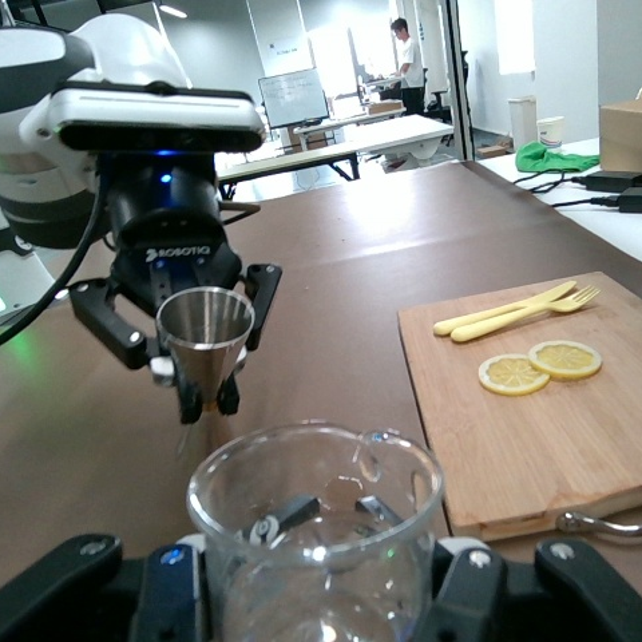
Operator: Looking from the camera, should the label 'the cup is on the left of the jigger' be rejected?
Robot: yes
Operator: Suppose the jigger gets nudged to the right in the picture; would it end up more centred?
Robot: yes
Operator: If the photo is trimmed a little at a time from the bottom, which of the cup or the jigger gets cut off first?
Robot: the cup
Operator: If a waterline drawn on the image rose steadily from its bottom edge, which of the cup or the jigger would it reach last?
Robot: the jigger
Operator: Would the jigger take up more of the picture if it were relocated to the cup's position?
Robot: yes
